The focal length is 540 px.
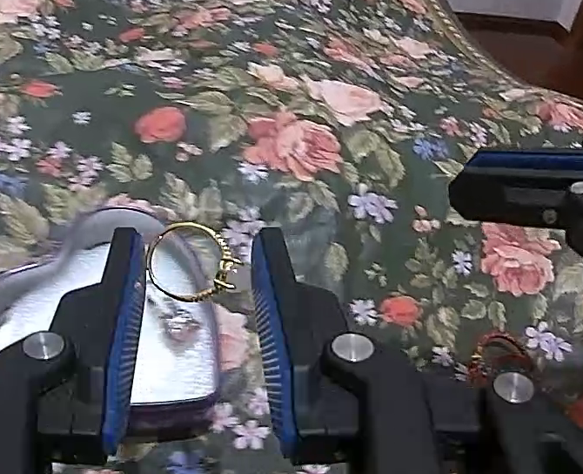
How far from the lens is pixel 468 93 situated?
1.454 feet

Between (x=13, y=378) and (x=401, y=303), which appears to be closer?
(x=13, y=378)

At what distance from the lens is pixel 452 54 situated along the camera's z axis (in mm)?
695

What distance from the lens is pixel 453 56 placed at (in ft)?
2.267

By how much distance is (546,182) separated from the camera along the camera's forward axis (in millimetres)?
153

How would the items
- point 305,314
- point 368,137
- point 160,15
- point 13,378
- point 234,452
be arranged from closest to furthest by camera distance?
point 13,378 < point 305,314 < point 234,452 < point 368,137 < point 160,15

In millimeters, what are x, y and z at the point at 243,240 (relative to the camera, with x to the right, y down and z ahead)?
(-25, 2, 276)

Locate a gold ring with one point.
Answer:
(190, 267)

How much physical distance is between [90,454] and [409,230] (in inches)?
9.85

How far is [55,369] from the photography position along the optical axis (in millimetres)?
74

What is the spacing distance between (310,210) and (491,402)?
0.699 feet

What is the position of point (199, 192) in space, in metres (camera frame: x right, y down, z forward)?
(-0.048, -0.023, 0.279)

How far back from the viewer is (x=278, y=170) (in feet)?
0.953

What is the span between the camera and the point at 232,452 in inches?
8.24

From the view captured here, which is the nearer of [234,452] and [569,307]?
[234,452]

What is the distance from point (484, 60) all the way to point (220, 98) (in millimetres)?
531

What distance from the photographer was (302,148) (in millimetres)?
308

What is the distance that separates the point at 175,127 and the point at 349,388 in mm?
243

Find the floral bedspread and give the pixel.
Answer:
(199, 37)
